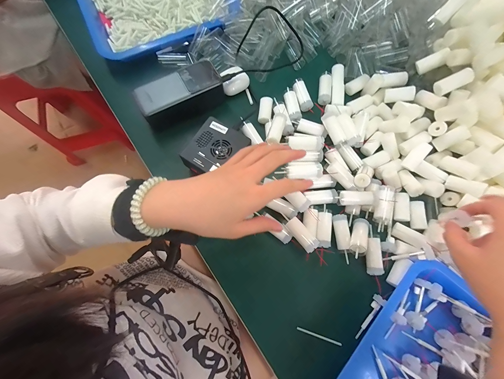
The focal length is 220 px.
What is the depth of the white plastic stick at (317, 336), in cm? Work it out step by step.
Endpoints: (296, 327), (342, 345)
Actual span ≈ 6.5 cm
Apparent span = sqrt((342 - 296)^2 + (345 - 327)^2) = 49 px
Distance = focal length * actual span / apparent span = 220 * 6.5 / 49 = 29.2 cm
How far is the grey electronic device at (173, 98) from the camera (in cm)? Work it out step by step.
Endpoints: (141, 113), (221, 78)
Actual span ≈ 13.9 cm
Apparent span = sqrt((221 - 141)^2 + (113 - 78)^2) = 87 px
Distance = focal length * actual span / apparent span = 220 * 13.9 / 87 = 35.1 cm
